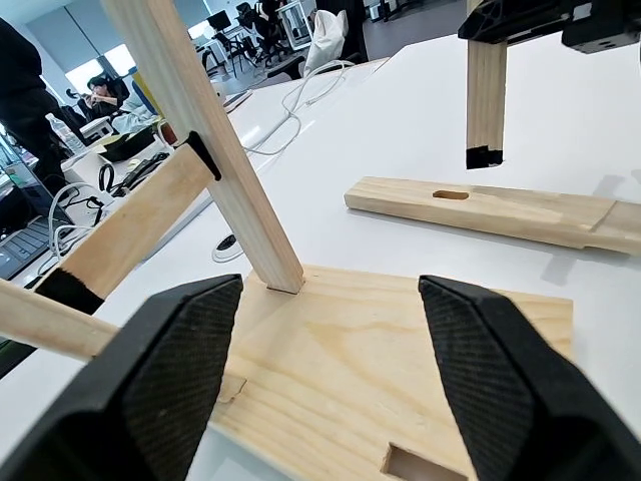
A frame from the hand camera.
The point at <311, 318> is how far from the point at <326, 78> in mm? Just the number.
746
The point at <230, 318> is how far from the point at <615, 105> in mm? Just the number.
402
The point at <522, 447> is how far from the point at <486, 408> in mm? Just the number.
12
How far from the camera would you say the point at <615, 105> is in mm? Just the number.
288
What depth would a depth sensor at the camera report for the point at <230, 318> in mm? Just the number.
91
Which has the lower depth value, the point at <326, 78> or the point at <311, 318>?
point at <311, 318>
